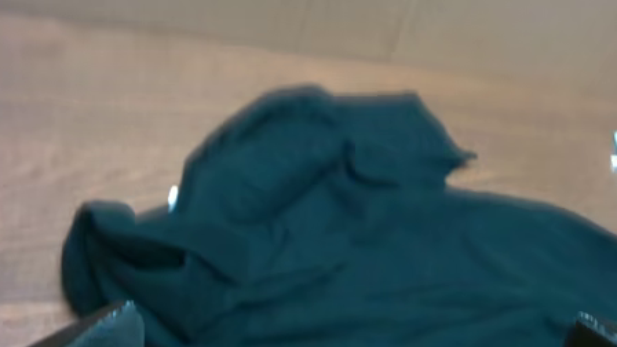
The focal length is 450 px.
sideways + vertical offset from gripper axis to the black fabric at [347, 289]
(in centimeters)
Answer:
Left by 0.8 centimeters; down by 17.5 centimeters.
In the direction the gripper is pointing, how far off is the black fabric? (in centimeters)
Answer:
21.2 centimeters.
